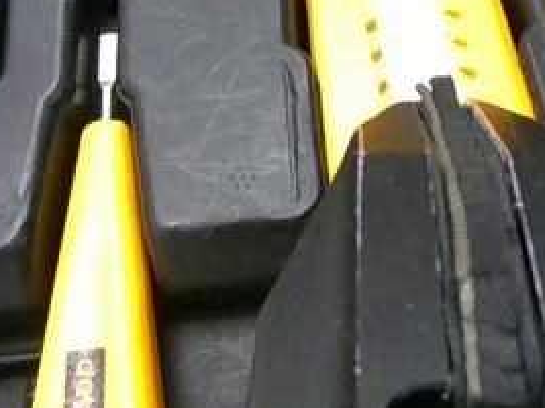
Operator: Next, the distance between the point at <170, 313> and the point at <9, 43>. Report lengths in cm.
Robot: approximately 4.3 centimetres
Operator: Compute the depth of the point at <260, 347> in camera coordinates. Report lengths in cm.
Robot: approximately 6.7 centimetres
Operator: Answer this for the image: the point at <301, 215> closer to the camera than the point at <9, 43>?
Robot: yes
